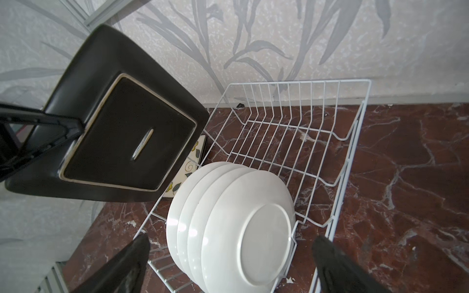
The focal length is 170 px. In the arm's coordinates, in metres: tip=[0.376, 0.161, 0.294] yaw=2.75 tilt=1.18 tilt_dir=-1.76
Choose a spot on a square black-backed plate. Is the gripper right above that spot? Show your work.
Square black-backed plate: at (121, 132)
Going straight down, the gripper lands at: (296, 270)
Error right in the image ≈ -0.143 m
Error up in the image ≈ 0.129 m
Image right, in the arm's axes = (cos(yaw), sin(yaw)) = (cos(2.75), sin(2.75)) = (-0.924, 0.382)
Image up, in the arm's axes = (-sin(yaw), cos(yaw)) = (-0.382, -0.924)
Move = error right × image right + error up × image up = -0.143 × (-0.924, 0.382) + 0.129 × (-0.382, -0.924) = (0.083, -0.174) m
Target = tip + move = (0.376, 0.161) + (0.083, -0.174) = (0.459, -0.013) m
Length of the move = √(0.083² + (-0.174)²) = 0.193 m
Lined up (within 0.02 m)? 0.193 ≥ 0.02, so no
